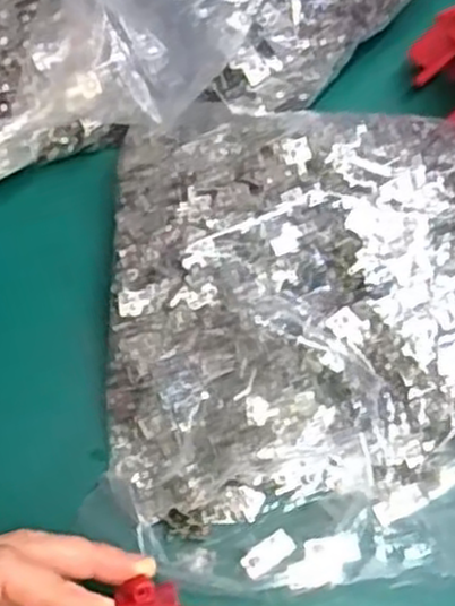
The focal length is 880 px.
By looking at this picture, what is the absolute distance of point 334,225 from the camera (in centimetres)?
37.4

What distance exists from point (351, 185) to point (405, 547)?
6.07 inches

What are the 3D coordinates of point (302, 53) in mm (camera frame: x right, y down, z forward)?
(34, -111, 403)

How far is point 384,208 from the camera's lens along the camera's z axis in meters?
0.38

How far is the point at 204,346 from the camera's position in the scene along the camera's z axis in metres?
0.38

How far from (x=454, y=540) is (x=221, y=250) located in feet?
0.51

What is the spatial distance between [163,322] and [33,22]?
0.530 feet

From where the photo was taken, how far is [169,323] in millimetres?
373

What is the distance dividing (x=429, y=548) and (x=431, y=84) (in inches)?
9.33

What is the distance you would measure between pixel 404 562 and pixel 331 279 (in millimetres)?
122

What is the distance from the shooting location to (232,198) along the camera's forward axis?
37.5 cm

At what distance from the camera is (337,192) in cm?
37.6

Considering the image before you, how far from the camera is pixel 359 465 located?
0.38 metres

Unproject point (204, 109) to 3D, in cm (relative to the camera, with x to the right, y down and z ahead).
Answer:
(-1.0, -8.6, 40.0)

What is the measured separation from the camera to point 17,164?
0.41m

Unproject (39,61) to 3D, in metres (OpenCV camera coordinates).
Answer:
(-0.085, -0.108, 0.407)

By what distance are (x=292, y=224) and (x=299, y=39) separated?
87mm

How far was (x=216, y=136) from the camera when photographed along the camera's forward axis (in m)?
0.39
